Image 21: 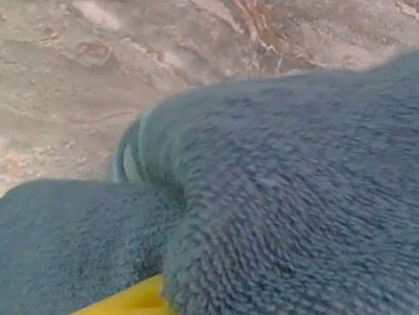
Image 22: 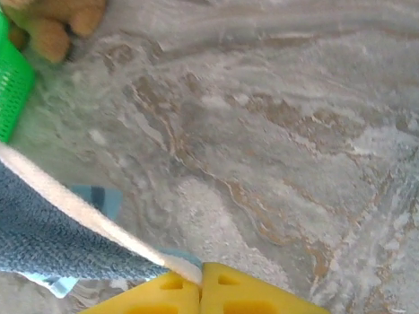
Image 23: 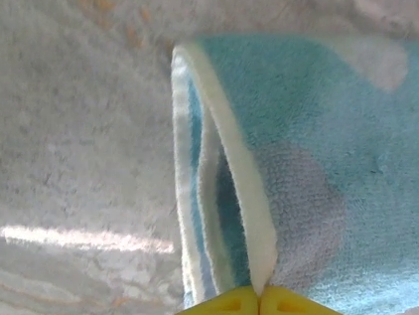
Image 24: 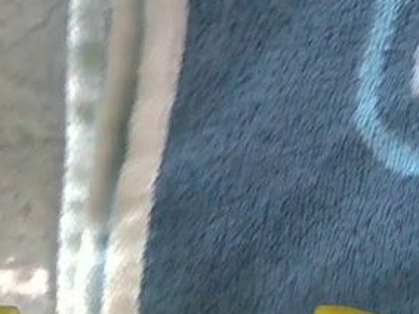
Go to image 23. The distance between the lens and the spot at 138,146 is sixteen centimetres.
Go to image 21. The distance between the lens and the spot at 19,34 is thirty-three centimetres.
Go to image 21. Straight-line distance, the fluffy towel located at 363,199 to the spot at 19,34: twenty-nine centimetres.
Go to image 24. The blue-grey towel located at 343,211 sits thirteen centimetres from the camera.
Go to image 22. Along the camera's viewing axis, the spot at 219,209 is thirty-five centimetres out.
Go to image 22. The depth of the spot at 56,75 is fifty centimetres.
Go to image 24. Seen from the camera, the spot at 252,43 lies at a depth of ten centimetres.
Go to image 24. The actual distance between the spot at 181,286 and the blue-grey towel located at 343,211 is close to four centimetres.
